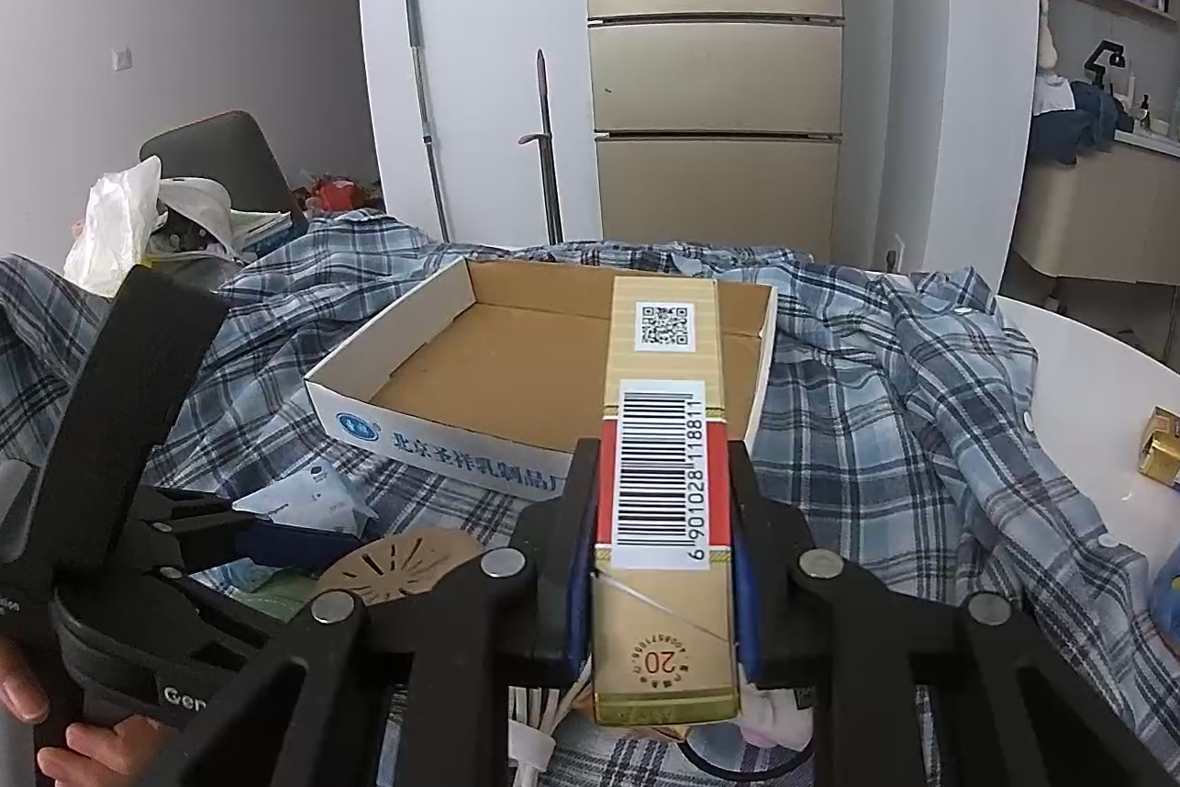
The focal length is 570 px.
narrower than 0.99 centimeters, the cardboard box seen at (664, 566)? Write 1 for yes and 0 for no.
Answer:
0
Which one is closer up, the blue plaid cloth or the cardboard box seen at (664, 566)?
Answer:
the cardboard box
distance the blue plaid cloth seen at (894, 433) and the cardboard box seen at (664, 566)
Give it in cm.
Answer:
22.8 centimeters
